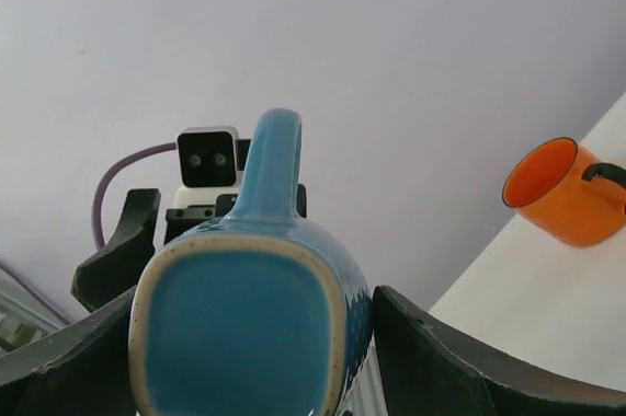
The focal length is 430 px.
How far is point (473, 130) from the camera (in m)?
0.615
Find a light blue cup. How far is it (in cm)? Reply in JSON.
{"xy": [251, 330], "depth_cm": 9.4}
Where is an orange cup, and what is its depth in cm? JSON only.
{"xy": [571, 194], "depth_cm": 40.5}
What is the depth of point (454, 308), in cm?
59.0
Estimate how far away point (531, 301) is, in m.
0.468
